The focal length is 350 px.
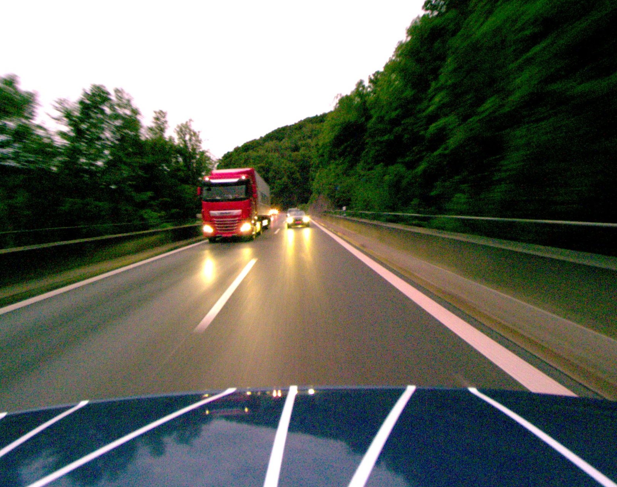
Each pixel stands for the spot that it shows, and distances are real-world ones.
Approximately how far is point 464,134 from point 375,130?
32.7 meters

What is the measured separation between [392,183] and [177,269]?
869 inches

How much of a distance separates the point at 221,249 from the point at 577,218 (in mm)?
12631

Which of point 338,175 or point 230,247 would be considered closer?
point 230,247

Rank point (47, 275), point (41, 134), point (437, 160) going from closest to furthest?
1. point (47, 275)
2. point (437, 160)
3. point (41, 134)

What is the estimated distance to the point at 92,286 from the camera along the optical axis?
8.19m

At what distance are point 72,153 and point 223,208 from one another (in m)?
31.9

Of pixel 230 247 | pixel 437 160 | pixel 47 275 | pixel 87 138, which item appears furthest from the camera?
pixel 87 138

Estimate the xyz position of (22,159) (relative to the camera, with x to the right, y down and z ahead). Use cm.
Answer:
(-3580, -1041, 4147)

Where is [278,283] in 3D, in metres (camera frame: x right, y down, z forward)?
(-0.69, 0.88, 7.98)

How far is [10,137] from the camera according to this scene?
115 feet

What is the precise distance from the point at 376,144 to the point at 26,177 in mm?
42839

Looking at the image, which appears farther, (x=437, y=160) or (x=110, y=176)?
(x=110, y=176)

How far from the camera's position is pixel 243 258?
12.1 meters

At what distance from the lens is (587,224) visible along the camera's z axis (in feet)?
33.3

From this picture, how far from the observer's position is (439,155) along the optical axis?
29.5m

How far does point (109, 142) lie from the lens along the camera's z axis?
41622 mm

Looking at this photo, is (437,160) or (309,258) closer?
(309,258)

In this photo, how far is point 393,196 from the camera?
29264 mm

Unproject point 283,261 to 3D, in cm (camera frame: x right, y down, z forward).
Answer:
(-79, 56, 1110)

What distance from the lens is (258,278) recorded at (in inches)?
335

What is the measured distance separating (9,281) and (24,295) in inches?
24.0

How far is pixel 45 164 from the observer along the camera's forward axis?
36.9m
